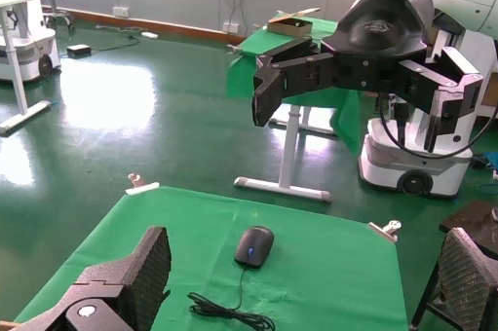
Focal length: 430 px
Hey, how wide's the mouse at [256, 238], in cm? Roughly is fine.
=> The mouse at [256, 238]: about 6 cm.
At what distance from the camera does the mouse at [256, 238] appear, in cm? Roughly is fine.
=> About 81 cm.
